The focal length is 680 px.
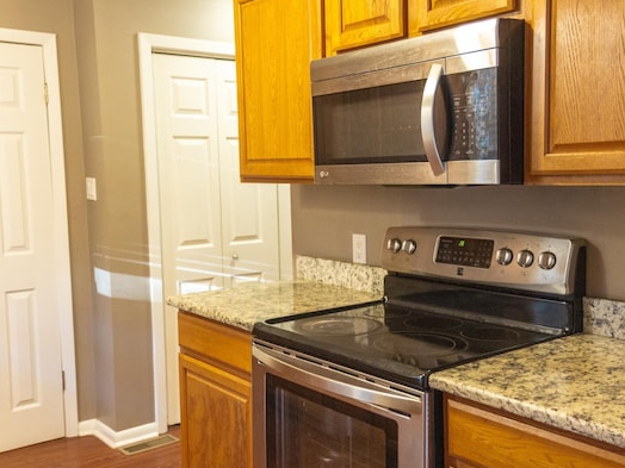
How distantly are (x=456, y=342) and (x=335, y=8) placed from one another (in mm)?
1050

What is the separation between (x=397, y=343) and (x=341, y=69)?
80cm

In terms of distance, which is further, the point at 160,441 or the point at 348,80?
the point at 160,441

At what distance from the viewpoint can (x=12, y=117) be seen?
3.21 meters

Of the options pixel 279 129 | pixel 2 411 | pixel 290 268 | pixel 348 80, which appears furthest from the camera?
pixel 290 268

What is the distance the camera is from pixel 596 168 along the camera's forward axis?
1442 millimetres

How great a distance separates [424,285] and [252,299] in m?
0.59

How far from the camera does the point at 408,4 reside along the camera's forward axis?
1816 mm

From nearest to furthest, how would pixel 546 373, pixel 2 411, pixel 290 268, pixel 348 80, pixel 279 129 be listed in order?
pixel 546 373, pixel 348 80, pixel 279 129, pixel 2 411, pixel 290 268

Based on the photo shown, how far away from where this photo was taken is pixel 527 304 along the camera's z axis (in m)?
1.80

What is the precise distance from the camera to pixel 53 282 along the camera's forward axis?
3371 millimetres

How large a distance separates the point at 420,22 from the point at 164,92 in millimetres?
1928

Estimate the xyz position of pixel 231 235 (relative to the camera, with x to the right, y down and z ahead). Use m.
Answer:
(-0.44, 0.01, 3.74)

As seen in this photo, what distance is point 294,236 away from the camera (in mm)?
2739

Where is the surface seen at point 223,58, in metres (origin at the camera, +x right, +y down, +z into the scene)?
(-0.47, -0.92, 3.58)

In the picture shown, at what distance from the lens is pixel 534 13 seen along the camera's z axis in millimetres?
1526

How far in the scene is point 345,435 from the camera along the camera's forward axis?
5.43 ft

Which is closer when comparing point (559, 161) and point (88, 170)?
point (559, 161)

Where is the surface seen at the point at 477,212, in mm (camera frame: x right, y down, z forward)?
(495, -64, 2021)

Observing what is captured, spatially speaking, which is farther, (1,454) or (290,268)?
(290,268)

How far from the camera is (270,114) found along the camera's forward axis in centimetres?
233

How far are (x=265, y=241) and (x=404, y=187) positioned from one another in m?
1.75

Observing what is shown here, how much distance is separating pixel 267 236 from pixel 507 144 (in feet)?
7.98
